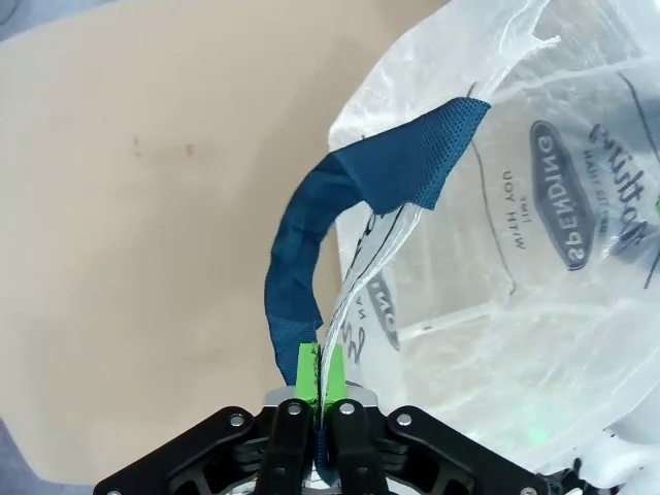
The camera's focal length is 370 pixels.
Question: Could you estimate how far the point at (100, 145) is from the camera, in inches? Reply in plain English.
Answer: The camera is separated from the point at (100, 145) by 12.5 inches.

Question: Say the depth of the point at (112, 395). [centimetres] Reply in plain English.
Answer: Along the camera's viewing axis, the point at (112, 395) is 36.0 centimetres out.

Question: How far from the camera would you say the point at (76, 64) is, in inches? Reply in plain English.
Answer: The camera is separated from the point at (76, 64) by 11.6 inches.

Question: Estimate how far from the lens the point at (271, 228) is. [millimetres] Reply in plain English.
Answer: The point at (271, 228) has a depth from the camera of 377 millimetres.

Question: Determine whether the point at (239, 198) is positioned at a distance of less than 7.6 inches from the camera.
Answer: no

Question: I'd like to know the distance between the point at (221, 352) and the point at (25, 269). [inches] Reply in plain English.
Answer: The estimated distance from the point at (25, 269) to the point at (221, 352) is 9.5 inches.

